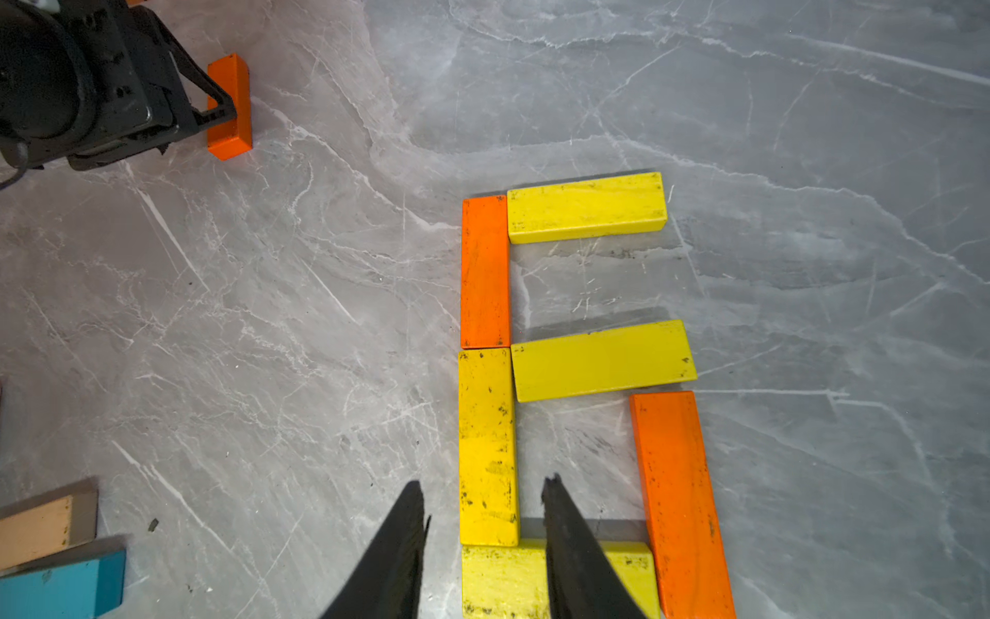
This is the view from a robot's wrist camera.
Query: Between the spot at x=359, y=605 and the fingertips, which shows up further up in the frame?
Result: The fingertips are further up in the frame.
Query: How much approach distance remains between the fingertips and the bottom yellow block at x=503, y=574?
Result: 0.03 m more.
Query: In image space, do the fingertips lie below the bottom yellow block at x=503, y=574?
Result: No.
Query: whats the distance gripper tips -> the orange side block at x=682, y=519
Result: I'd put it at 0.12 m.
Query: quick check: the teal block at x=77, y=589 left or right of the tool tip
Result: Left, that's it.
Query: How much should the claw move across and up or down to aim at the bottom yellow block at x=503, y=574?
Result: 0.01 m right and 0.10 m down, roughly.
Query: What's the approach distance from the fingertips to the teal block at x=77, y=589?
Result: Still 0.05 m.
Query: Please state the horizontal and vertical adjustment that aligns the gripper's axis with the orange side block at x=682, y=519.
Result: Go 0.09 m right and 0.07 m down.
